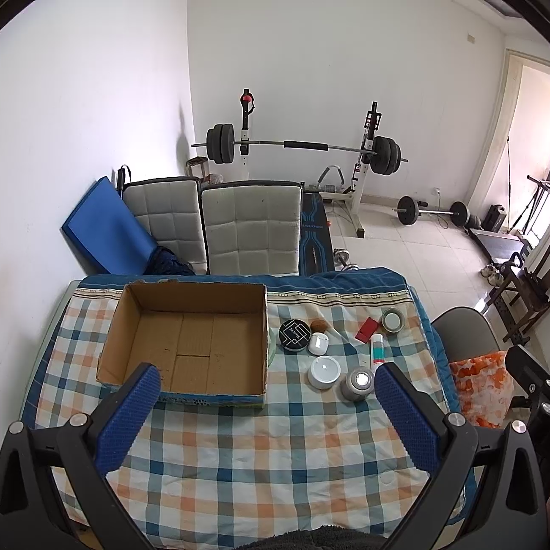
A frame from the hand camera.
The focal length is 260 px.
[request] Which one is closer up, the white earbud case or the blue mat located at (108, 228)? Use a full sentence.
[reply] Looking at the white earbud case and the blue mat, what sits nearer the lens is the white earbud case.
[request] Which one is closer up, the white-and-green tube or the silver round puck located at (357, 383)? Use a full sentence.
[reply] Looking at the white-and-green tube and the silver round puck located at (357, 383), what sits nearer the lens is the silver round puck.
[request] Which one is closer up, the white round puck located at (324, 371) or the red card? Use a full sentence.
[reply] Looking at the white round puck located at (324, 371) and the red card, what sits nearer the lens is the white round puck.
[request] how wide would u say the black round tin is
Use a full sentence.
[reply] The span of the black round tin from edge to edge is 7.5 cm.
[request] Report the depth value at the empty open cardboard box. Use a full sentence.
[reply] From the viewpoint of this photo, the empty open cardboard box is 58.6 cm away.
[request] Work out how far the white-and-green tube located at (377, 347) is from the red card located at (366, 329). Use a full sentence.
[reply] The white-and-green tube and the red card sit about 5.9 cm from each other.
